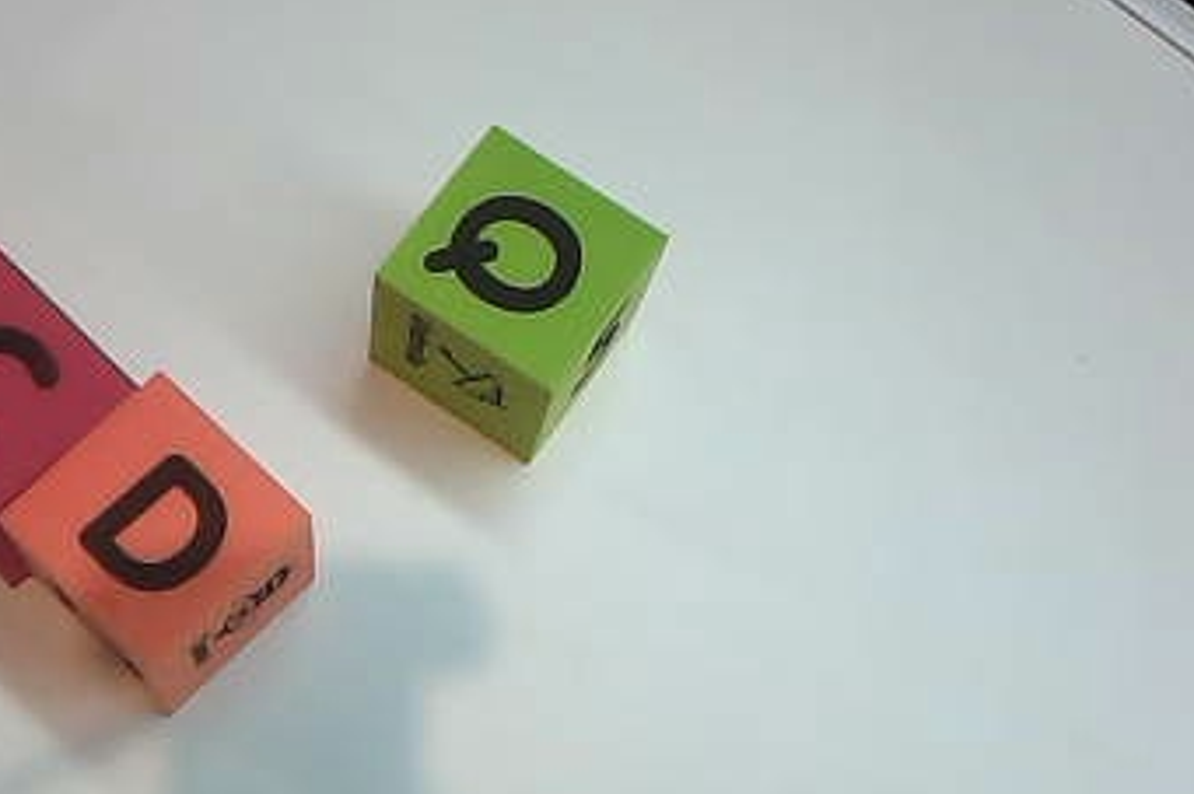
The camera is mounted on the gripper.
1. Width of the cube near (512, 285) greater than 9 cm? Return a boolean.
false
